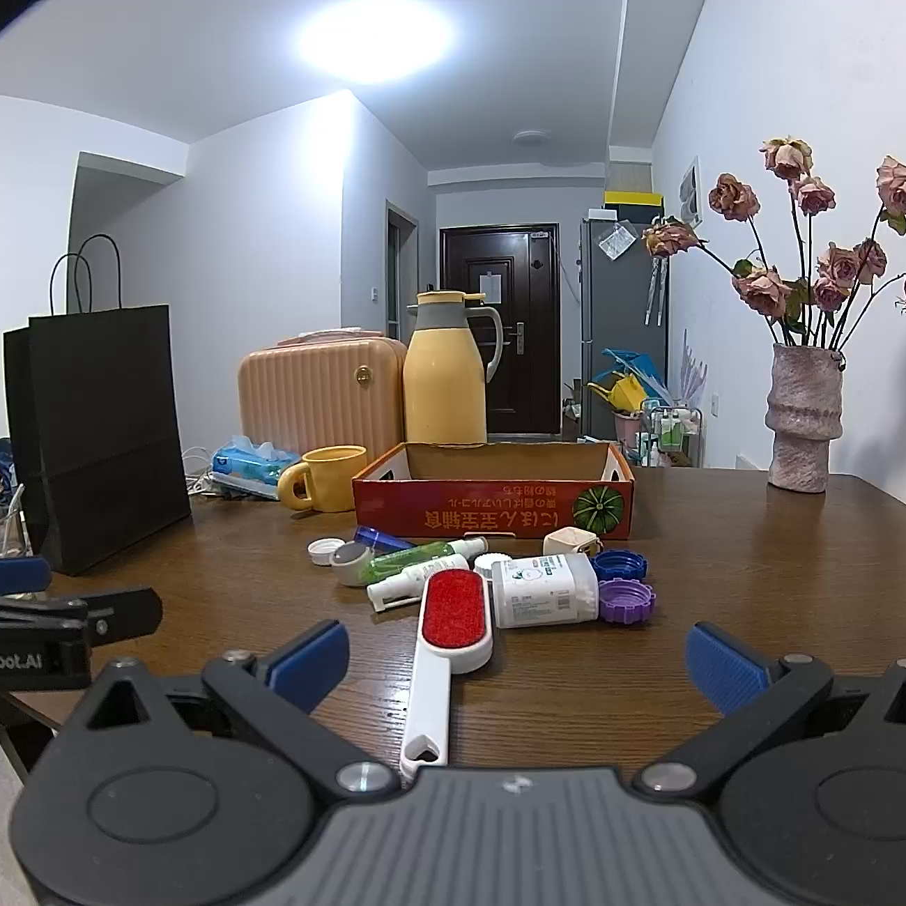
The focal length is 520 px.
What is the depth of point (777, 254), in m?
1.264
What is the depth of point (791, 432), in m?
0.745
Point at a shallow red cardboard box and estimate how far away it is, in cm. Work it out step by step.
Position in the image: (419, 488)
Edges: (353, 489), (633, 491)
Apparent span = sqrt((633 - 353)^2 + (491 - 489)^2) = 280 px
True span ≈ 32.1 cm
Depth = focal length * true span / apparent span = 520 * 32.1 / 280 = 59.6 cm
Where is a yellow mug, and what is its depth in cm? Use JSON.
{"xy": [326, 470], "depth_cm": 67.9}
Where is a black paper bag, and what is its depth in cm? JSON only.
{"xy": [90, 382], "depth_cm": 47.9}
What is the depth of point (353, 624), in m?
0.419
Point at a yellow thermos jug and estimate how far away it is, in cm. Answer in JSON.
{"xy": [442, 375], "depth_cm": 80.2}
